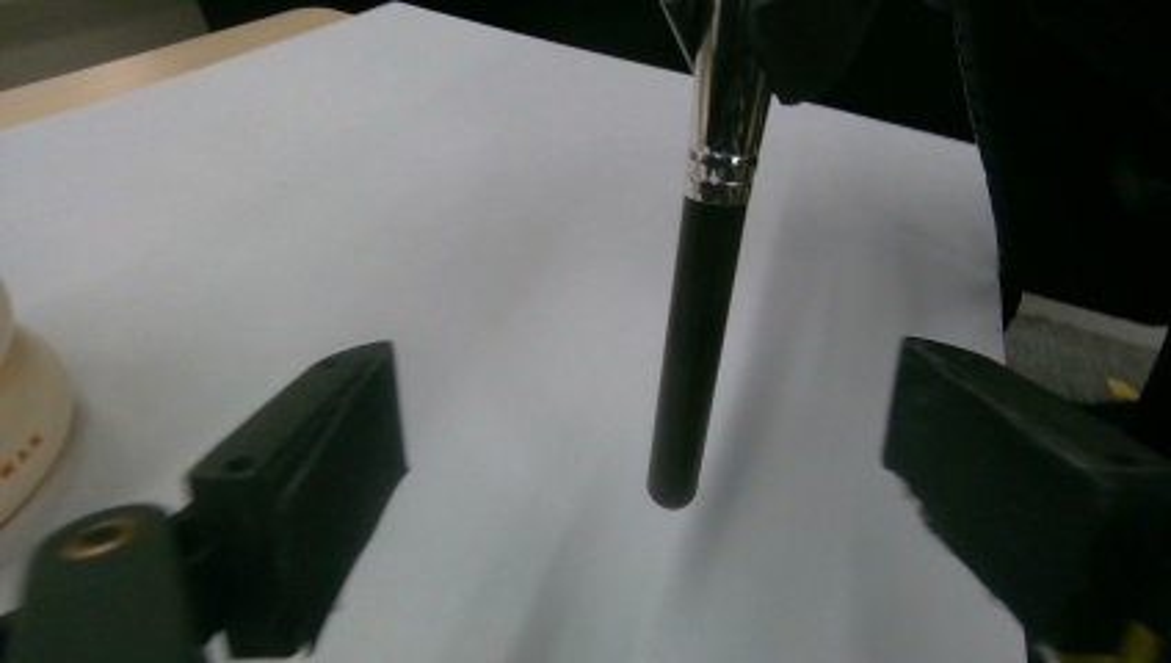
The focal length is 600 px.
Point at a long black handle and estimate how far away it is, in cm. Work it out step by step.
Pixel: (713, 222)
Endpoints: (667, 351), (719, 358)
Apparent size = sqrt((719 - 667)^2 + (358 - 351)^2) = 52 px
Real size: about 1.0 cm
Distance from the camera = focal length * real size / apparent size = 600 * 1.0 / 52 = 11.5 cm
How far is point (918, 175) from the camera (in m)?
0.373
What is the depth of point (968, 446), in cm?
7.4
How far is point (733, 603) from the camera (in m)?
0.168
